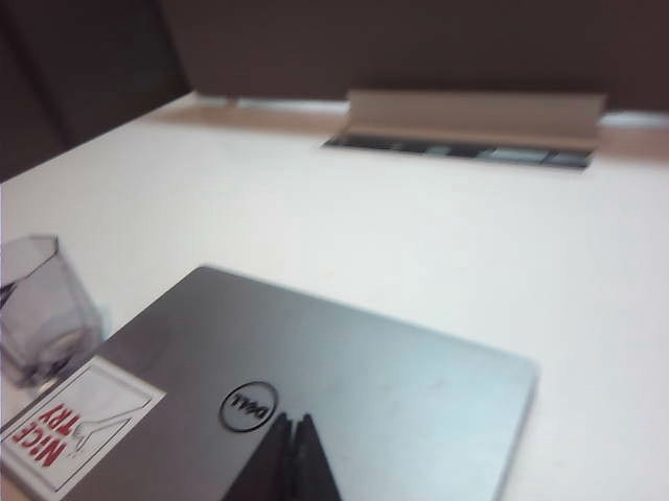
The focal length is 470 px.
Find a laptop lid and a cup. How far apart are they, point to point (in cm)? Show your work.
Laptop lid: pixel (346, 366), depth ~ 33.8 cm
Cup: pixel (41, 307), depth ~ 37.0 cm
Difference in the image plane ~ 23.9 cm
Depth difference = 37.0 - 33.8 = 3.2 cm
Distance = sqrt(difference in the image plane**2 + depth difference**2) = sqrt(23.9**2 + 3.2**2) = 24.1 cm
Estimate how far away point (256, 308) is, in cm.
40.7
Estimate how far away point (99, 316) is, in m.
0.474
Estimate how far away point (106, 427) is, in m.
0.330
